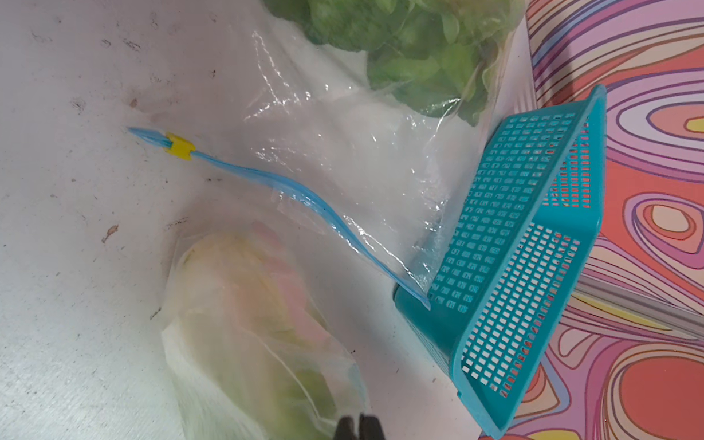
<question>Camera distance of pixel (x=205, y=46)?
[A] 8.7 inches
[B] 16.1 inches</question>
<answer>[A]</answer>
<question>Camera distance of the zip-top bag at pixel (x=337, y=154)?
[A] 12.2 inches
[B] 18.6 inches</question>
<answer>[A]</answer>
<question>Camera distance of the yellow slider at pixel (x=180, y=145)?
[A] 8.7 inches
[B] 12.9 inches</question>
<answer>[A]</answer>
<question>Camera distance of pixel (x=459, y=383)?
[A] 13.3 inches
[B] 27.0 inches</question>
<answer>[A]</answer>
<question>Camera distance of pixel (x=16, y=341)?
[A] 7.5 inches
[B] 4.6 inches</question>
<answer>[A]</answer>
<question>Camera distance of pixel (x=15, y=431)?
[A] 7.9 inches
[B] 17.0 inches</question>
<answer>[A]</answer>
